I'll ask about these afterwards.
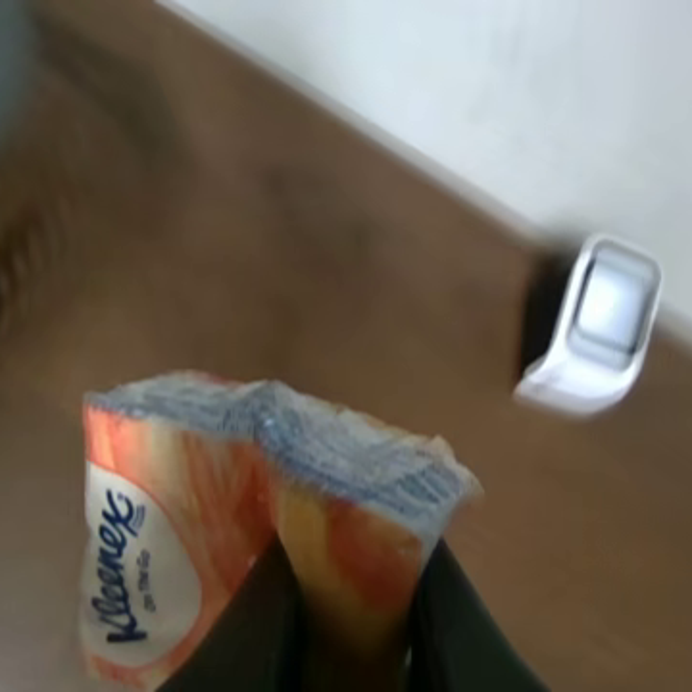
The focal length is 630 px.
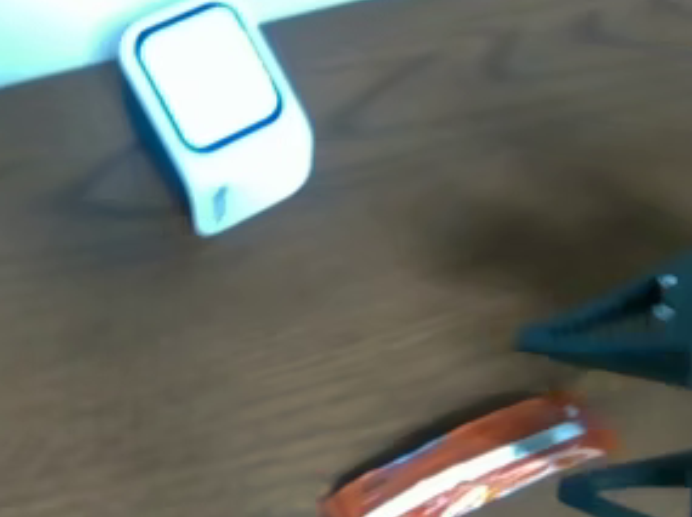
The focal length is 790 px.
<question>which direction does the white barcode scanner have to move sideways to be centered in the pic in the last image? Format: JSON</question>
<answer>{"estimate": "right"}</answer>
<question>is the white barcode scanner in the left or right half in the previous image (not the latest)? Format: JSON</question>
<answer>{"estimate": "right"}</answer>
